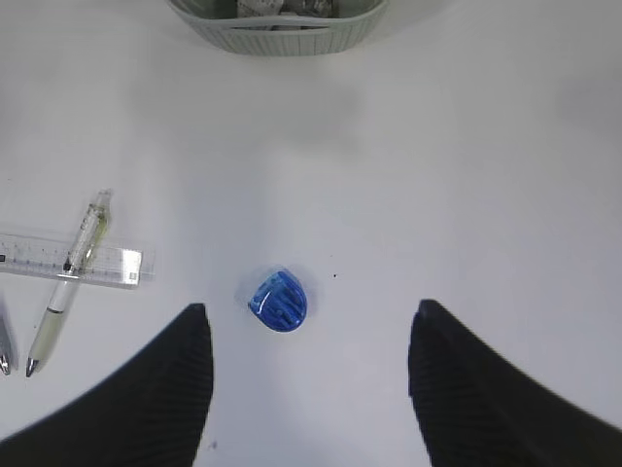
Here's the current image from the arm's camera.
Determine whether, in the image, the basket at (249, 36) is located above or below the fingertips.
above
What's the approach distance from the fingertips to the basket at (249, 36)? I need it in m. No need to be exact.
0.22
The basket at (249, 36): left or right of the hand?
left
